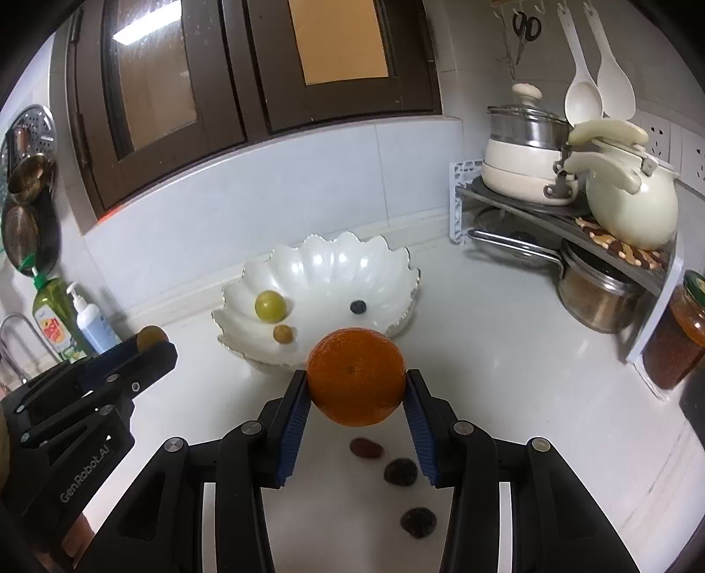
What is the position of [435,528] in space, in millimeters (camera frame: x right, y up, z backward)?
(66, -188, -162)

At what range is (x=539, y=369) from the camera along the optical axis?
262mm

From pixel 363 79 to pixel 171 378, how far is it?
61.3 cm

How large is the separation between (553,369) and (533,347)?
0.134ft

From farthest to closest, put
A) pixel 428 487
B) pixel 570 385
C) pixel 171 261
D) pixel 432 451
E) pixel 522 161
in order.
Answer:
pixel 171 261
pixel 522 161
pixel 570 385
pixel 428 487
pixel 432 451

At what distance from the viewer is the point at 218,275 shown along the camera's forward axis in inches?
17.80

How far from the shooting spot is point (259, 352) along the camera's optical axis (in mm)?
324

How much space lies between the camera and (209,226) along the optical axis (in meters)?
0.40

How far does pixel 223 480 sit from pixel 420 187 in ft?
1.73

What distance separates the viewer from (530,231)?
1.473 feet

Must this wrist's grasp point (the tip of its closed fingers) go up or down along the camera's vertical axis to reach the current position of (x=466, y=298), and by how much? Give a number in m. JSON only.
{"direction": "up", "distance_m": 0.043}

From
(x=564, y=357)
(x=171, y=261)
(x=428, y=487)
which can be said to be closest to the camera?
(x=428, y=487)

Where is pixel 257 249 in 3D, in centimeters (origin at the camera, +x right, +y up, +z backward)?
(-17.7, 9.4, -45.5)

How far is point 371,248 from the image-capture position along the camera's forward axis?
1.400 feet

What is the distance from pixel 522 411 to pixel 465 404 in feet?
0.22

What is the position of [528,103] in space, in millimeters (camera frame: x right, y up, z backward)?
(260, 301, -265)

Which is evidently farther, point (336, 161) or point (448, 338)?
point (336, 161)

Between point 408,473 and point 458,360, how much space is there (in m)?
0.15

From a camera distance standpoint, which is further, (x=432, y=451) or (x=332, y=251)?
(x=332, y=251)

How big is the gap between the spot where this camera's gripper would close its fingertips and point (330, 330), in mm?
235

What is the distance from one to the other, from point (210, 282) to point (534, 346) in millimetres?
529

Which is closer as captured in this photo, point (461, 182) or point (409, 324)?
point (409, 324)

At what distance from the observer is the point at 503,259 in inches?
17.60

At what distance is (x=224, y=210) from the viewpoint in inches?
15.54

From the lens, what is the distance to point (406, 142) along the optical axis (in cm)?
41.8

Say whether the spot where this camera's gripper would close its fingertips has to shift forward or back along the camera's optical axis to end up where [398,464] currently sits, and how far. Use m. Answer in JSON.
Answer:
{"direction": "forward", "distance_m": 0.072}

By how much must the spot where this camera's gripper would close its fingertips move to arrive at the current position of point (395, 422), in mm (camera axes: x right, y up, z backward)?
(38, -84, -124)
